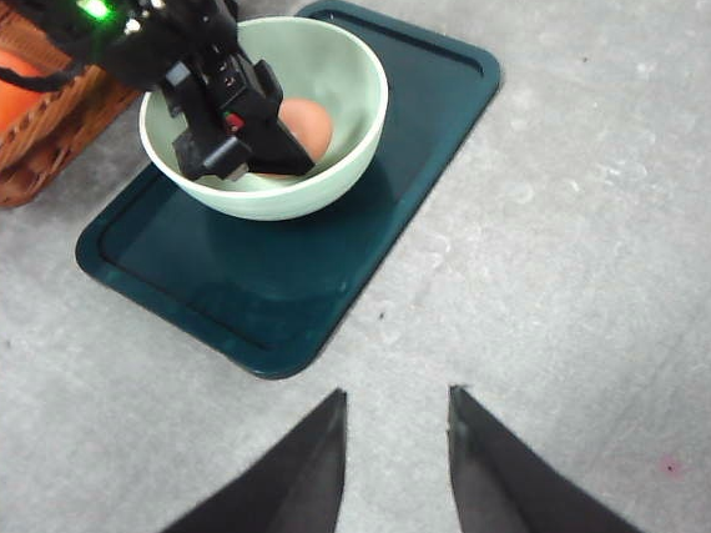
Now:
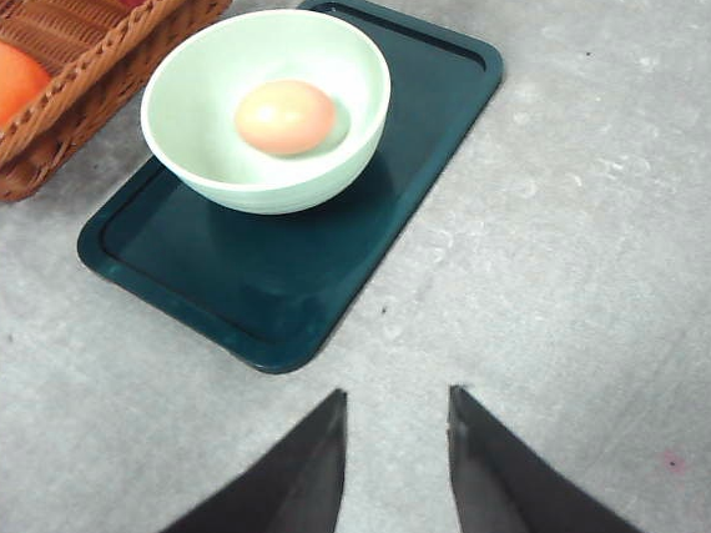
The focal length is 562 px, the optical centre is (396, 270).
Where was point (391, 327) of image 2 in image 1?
[388, 332]
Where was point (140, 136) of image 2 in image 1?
[138, 143]
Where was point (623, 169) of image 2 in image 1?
[620, 174]
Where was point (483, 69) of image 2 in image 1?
[480, 75]
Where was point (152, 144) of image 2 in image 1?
[150, 150]
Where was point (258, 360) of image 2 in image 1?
[256, 365]
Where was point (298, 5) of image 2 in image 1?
[297, 13]
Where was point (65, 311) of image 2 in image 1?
[63, 317]
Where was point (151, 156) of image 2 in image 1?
[149, 163]
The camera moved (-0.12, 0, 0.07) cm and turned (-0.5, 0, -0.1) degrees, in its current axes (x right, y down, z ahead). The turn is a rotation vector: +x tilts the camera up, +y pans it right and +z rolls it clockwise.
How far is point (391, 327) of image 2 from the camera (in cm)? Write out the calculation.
Match in image 1: (388, 332)
Lens distortion: small
Without the rotation = (388, 332) rotated by (0.5, 0, 0.1) degrees = (388, 327)
Disparity in x = 388 − 391 = -3 px, too small to triangulate
Depth ≈ 30.5 cm
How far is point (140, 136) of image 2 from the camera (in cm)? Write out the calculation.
Match in image 1: (138, 143)
Lens distortion: small
Without the rotation = (138, 143) rotated by (0.5, 0, 0.1) degrees = (138, 137)
Disparity in x = 138 − 140 = -2 px, too small to triangulate
Depth ≈ 37.7 cm
